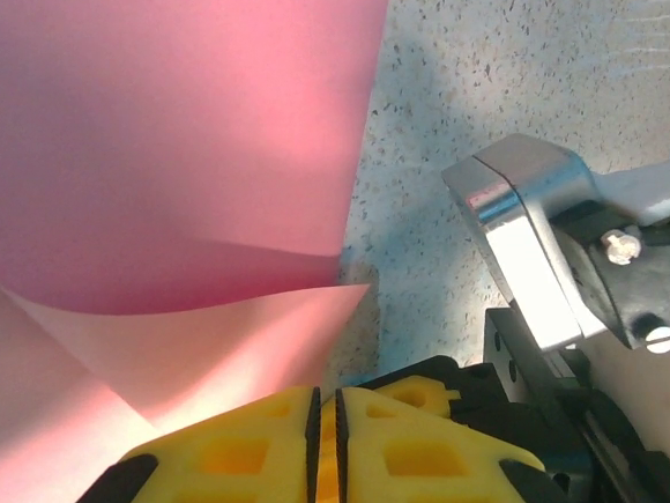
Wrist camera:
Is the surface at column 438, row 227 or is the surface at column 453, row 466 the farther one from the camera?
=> the surface at column 438, row 227
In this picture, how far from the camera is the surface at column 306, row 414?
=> Somewhere near 3.0 inches.
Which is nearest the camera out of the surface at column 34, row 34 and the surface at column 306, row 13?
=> The surface at column 34, row 34 is in front.
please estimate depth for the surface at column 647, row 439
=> Looks like 4.2 inches.
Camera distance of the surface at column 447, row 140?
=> That's 6.5 inches.
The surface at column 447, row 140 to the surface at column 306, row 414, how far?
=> Roughly 4.8 inches in a straight line.
